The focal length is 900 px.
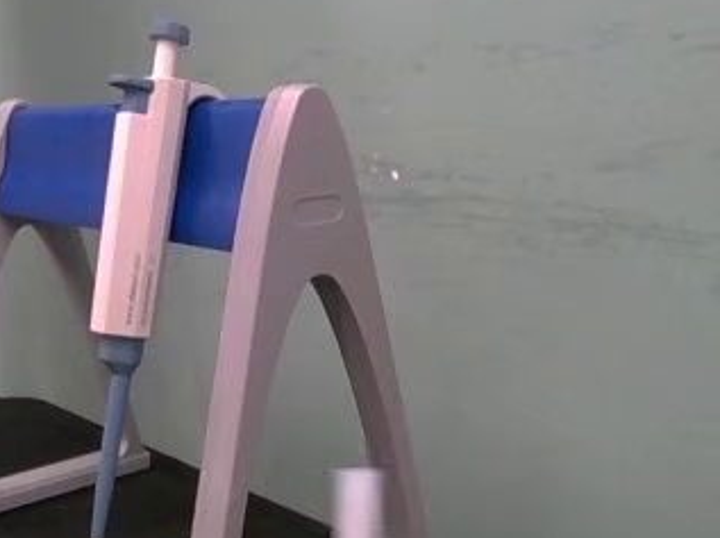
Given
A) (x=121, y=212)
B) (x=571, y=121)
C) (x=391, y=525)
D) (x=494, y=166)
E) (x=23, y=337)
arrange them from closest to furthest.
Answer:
(x=121, y=212)
(x=391, y=525)
(x=571, y=121)
(x=494, y=166)
(x=23, y=337)

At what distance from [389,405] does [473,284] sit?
1.216ft

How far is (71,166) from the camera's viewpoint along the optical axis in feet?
1.64

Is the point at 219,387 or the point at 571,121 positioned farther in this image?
the point at 571,121

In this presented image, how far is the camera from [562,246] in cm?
72.4

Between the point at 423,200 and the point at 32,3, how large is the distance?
0.73 m

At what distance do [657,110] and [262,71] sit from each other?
426mm

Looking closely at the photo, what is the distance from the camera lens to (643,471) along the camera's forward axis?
70.5 centimetres

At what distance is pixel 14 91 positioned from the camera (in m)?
1.31

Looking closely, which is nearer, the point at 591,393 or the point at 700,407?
the point at 700,407

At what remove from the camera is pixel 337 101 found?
86.6cm

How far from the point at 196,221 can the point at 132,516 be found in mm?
261

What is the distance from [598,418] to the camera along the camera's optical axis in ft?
2.38

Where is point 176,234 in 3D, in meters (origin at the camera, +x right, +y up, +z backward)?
(-0.087, 0.016, -0.418)

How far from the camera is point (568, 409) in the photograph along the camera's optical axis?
743mm

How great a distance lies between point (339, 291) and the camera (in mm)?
400

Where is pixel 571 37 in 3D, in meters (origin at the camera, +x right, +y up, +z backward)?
(0.157, 0.173, -0.691)

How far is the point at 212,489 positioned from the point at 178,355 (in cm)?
77.0

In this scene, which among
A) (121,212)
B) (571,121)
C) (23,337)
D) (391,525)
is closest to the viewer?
(121,212)

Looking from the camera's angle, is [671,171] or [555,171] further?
[555,171]

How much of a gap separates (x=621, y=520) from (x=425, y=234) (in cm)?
29.2

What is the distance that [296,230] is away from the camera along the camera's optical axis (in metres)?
0.37

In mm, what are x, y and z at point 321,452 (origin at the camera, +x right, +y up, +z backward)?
(-42, -198, -955)
